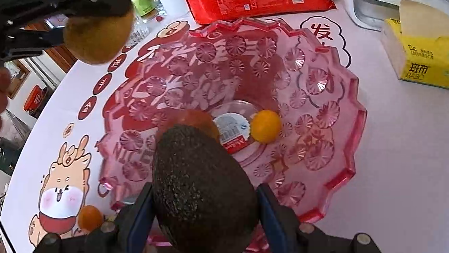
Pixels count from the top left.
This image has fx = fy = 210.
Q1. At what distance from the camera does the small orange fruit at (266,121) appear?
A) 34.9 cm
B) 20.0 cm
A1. B

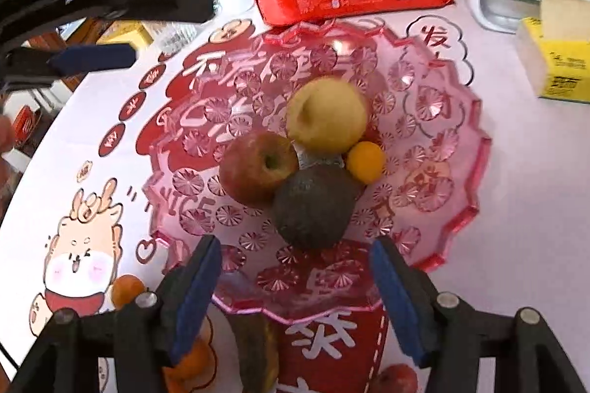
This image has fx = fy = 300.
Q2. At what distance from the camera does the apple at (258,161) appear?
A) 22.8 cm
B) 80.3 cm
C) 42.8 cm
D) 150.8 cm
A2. A

